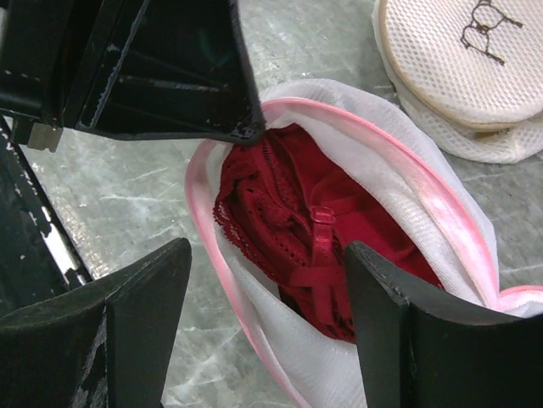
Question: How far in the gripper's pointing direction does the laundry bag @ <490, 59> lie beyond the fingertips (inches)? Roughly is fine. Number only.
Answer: 7

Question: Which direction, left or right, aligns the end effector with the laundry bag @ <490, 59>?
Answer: right

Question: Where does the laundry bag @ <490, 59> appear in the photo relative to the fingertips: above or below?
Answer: above

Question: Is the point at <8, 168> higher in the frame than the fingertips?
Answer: yes

